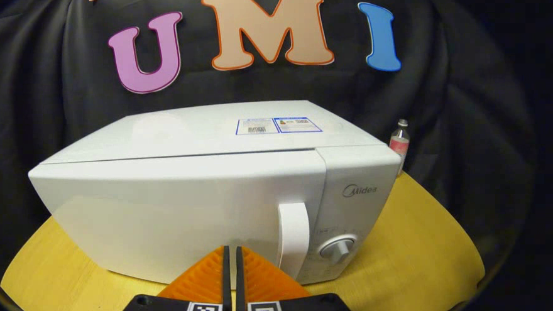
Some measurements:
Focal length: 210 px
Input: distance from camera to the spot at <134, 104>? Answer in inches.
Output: approximately 20.0 inches
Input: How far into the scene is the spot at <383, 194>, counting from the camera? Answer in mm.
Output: approximately 153 millimetres
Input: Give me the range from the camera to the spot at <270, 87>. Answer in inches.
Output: approximately 21.0 inches
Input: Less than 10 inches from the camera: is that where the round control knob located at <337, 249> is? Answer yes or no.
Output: yes
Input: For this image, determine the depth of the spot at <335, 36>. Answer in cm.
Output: approximately 46.8 centimetres
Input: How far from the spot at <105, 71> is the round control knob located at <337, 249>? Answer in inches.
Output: approximately 31.3 inches
